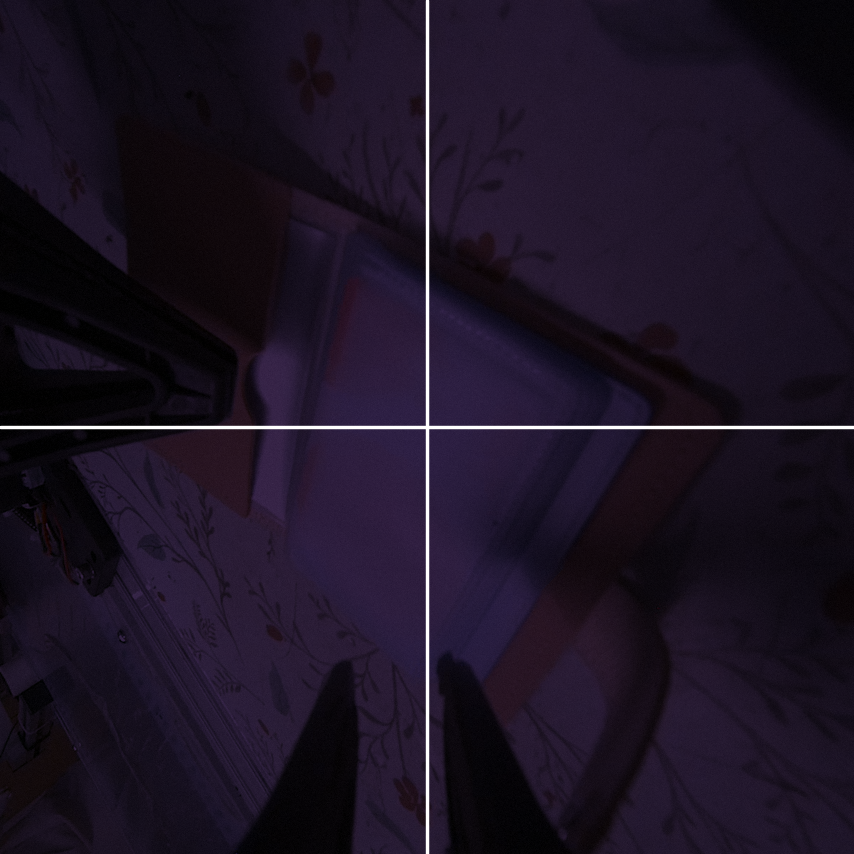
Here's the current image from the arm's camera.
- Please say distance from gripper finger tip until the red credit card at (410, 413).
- Close to 0.05 m.
